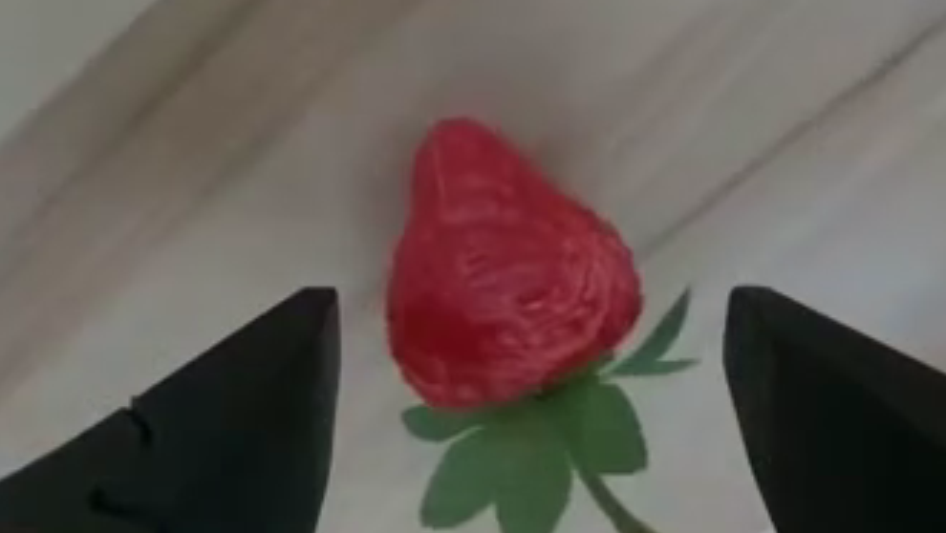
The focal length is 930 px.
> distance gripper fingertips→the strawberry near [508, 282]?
roughly 1.0 centimetres
